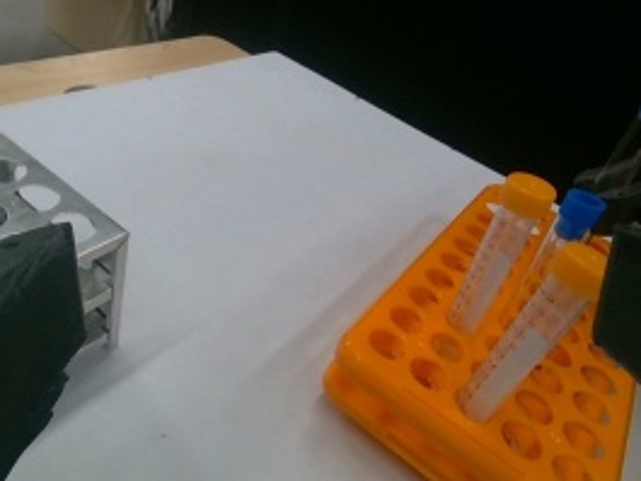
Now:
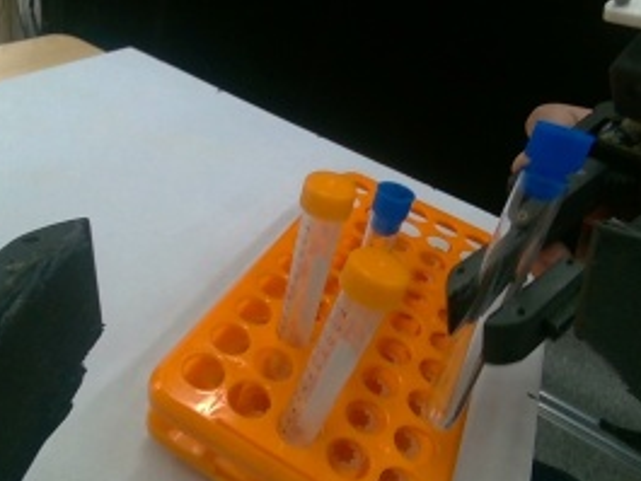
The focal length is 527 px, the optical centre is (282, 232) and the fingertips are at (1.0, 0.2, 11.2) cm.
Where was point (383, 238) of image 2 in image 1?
[563, 240]
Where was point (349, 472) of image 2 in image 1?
[519, 453]
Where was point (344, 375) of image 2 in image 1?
[531, 363]
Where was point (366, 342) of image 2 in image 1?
[558, 331]
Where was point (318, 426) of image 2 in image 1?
[494, 407]
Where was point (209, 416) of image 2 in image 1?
[394, 382]
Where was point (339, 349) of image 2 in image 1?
[528, 337]
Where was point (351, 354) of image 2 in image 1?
[541, 342]
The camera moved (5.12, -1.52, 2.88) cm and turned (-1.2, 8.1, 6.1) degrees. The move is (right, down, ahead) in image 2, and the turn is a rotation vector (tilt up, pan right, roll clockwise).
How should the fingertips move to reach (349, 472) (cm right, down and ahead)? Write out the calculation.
Match in image 1: (519, 453)
Lens distortion: small
Without the rotation = (519, 453) rotated by (1.2, -8.1, -6.1) degrees = (453, 408)
Parallax in x = 453 - 349 = 104 px
Pixels from centre = 453 - 282 = 171 px
Depth = (focal length · move right - pixels from centre · move ahead) / parallax = (527 · 5.12 - 171 · 2.88) / 104 = (2698.24 - 492.48) / 104 = 2205.76 / 104 = 21.2 cm
Right of the camera = (x - centre x) · depth / focal length = (349 - 282) · 21.2 / 527 = 2.7 cm
Down from the camera = (y - centre y) · depth / focal length = (472 - 232) · 21.2 / 527 = 9.7 cm
Offset = (right, down, depth) - fingertips = (2.7, 9.7, 21.2) - (1.0, 0.2, 11.2) = (1.7, 9.5, 10.0) cm
Is that point where the fingertips would close? no
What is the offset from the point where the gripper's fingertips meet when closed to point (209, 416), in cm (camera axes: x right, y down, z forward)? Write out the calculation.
Match in image 1: (394, 382)
Lens distortion: small
Without the rotation = (394, 382) rotated by (1.2, -8.1, -6.1) degrees = (332, 359)
Parallax in x = 332 - 209 = 123 px
Pixels from centre = 332 - 282 = 50 px
Depth = (focal length · move right - pixels from centre · move ahead) / parallax = (527 · 5.12 - 50 · 2.88) / 123 = (2698.24 - 144) / 123 = 2554.24 / 123 = 20.8 cm
Right of the camera = (x - centre x) · depth / focal length = (209 - 282) · 20.8 / 527 = -2.9 cm
Down from the camera = (y - centre y) · depth / focal length = (416 - 232) · 20.8 / 527 = 7.3 cm
Offset = (right, down, depth) - fingertips = (-2.9, 7.3, 20.8) - (1.0, 0.2, 11.2) = (-3.9, 7.1, 9.6) cm
Is that point where the fingertips would close? no
